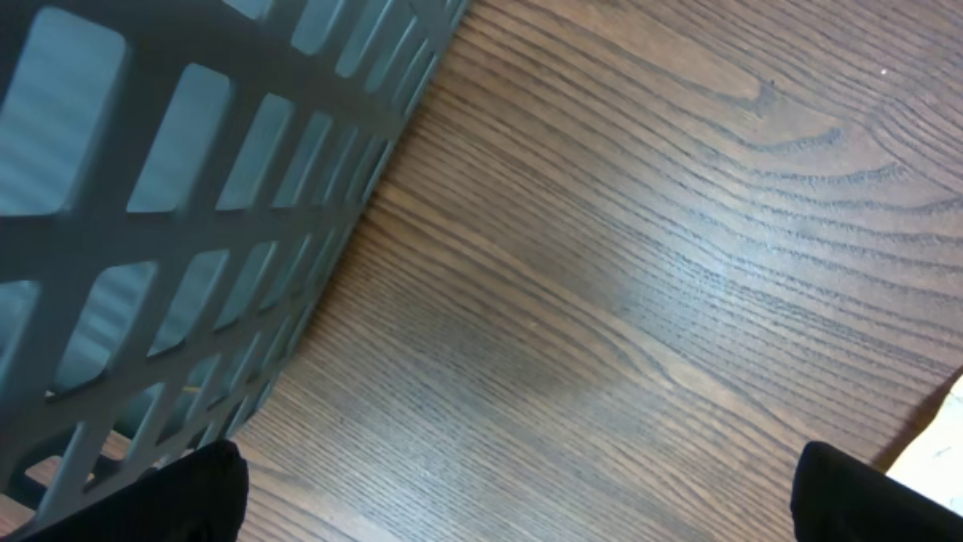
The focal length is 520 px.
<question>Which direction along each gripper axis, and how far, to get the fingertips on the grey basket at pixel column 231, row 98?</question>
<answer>5.0 cm to the left / 6.2 cm up / 2.8 cm forward</answer>
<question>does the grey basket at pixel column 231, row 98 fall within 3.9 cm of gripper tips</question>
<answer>No</answer>
